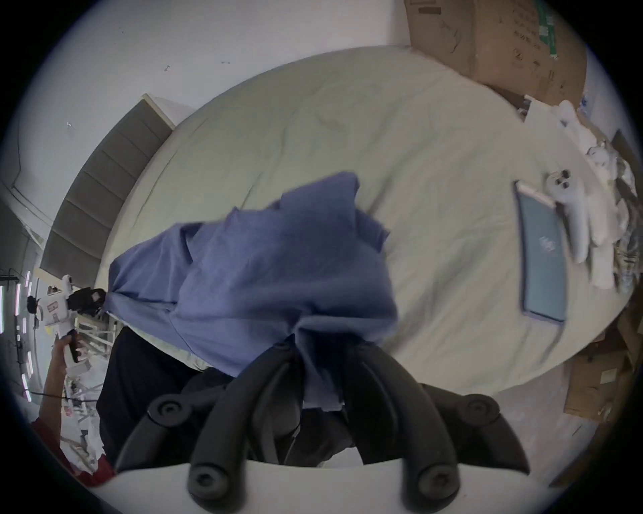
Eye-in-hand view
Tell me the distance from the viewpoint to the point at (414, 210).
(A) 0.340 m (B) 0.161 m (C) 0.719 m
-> B
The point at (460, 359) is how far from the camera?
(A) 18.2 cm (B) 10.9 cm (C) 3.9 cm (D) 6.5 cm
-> B
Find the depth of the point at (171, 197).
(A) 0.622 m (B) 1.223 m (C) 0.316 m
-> C
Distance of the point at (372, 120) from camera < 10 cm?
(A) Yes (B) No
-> B
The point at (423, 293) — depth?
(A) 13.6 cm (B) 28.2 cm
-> A
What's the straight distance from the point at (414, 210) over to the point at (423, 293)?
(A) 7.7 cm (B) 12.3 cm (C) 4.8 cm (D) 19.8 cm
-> A
